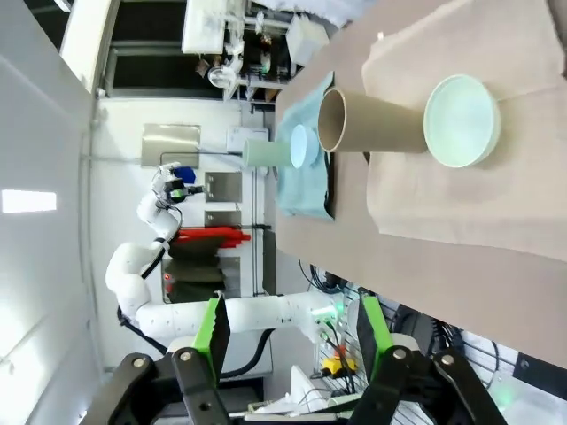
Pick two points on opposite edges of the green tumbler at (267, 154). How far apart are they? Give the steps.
Real span ≈ 7.4 cm
Edge pixels: (267, 142), (267, 166)
Apparent span = 166 - 142 = 24 px
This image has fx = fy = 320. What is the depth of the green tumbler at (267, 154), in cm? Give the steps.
Depth = focal length × real span / apparent span = 320 × 7.4 / 24 = 98.7 cm
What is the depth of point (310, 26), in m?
2.56
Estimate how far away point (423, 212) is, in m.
0.45
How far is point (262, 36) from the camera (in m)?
3.03
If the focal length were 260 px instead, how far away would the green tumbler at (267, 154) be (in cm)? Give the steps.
Depth = focal length × real span / apparent span = 260 × 7.4 / 24 = 80.2 cm
